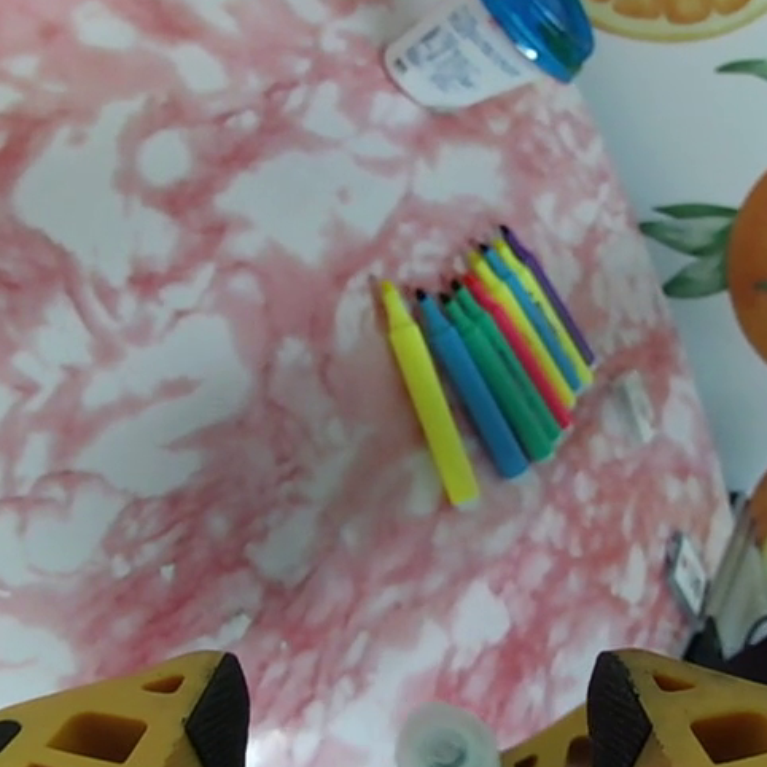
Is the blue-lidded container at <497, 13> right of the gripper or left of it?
right

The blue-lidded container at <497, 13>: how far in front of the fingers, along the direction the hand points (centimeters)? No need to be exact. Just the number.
32

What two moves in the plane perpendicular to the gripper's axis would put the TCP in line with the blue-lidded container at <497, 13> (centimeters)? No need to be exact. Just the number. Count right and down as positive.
4, -10

